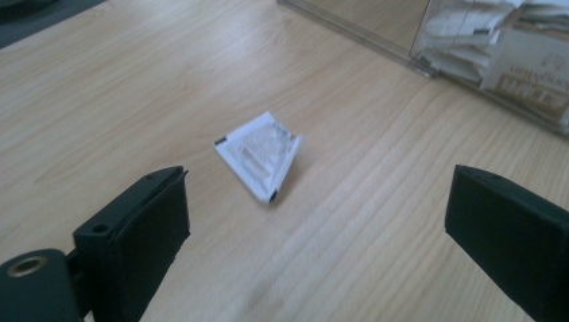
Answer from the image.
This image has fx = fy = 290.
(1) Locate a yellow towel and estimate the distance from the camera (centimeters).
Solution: I can't tell, because I don't see any yellow towel.
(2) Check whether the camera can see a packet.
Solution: Yes.
